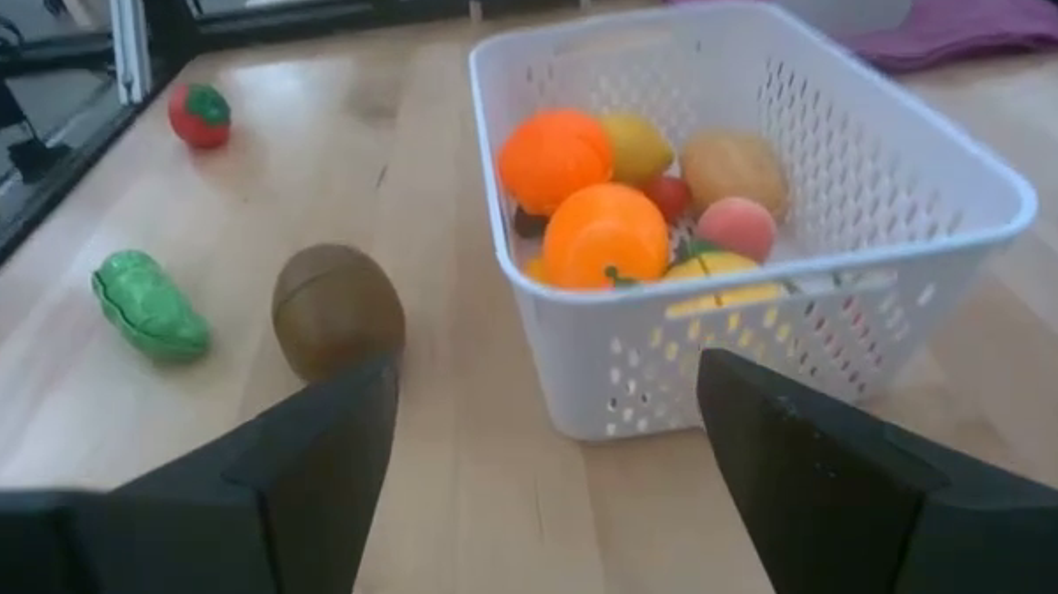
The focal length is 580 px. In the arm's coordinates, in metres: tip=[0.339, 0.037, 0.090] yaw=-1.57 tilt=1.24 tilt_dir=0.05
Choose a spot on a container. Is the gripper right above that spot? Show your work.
Container: pixel (838, 222)
Going straight down, the gripper lands at: (578, 592)
Error right in the picture ≈ 0.130 m
Error up in the picture ≈ 0.141 m
Picture right, in the arm's axes = (cos(yaw), sin(yaw)) = (cos(-1.57), sin(-1.57)) = (0.001, -1.000)
Picture up, in the arm's axes = (-sin(yaw), cos(yaw)) = (1.000, 0.001)
Move = error right × picture right + error up × picture up = 0.130 × (0.001, -1.000) + 0.141 × (1.000, 0.001) = (0.141, -0.130) m
Goal = tip + move = (0.339, 0.037) + (0.141, -0.130) = (0.480, -0.093) m
Distance to move = √(0.141² + (-0.130)²) = 0.192 m
Lined up (within 0.02 m)? 0.192 ≥ 0.02, so no
